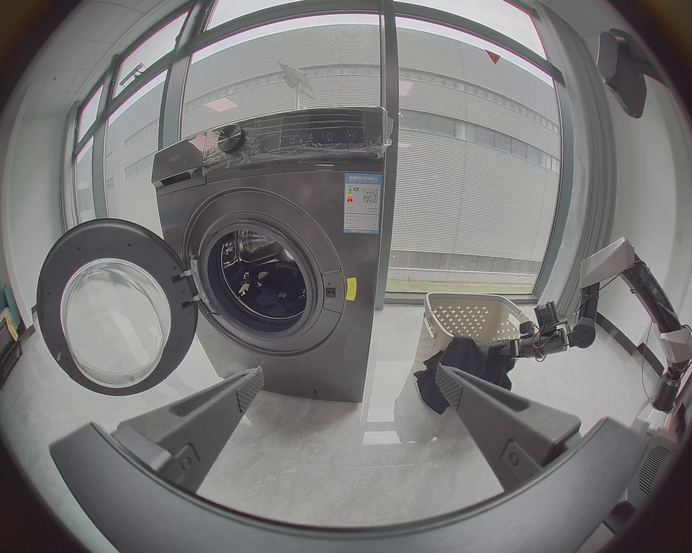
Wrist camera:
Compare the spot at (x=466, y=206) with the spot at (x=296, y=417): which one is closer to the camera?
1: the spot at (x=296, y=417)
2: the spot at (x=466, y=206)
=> 1: the spot at (x=296, y=417)
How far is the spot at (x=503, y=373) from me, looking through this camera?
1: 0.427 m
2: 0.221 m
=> 1: 0.427 m
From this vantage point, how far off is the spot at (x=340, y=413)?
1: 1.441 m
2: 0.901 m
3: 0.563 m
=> 3: 0.563 m
